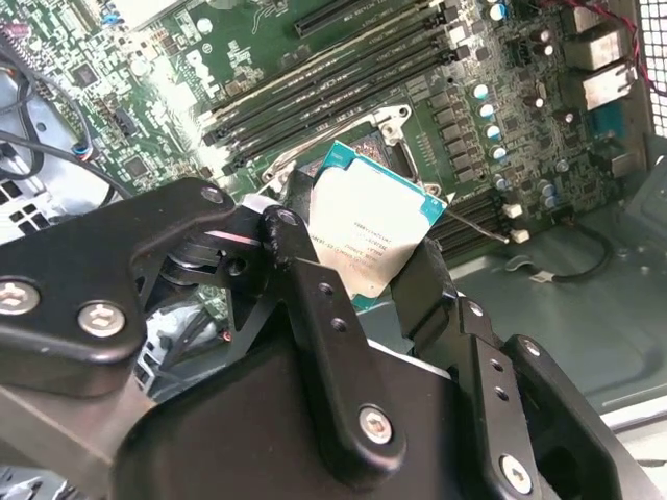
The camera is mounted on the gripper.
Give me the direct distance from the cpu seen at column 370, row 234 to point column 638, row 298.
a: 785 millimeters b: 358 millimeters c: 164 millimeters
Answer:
c
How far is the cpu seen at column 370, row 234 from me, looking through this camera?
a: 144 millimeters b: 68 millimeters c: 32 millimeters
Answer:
a
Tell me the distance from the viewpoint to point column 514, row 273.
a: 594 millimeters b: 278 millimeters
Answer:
b
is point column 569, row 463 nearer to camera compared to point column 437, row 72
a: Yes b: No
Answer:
a
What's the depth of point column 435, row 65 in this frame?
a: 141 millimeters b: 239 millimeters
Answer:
b
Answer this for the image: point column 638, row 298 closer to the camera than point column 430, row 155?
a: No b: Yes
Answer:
b
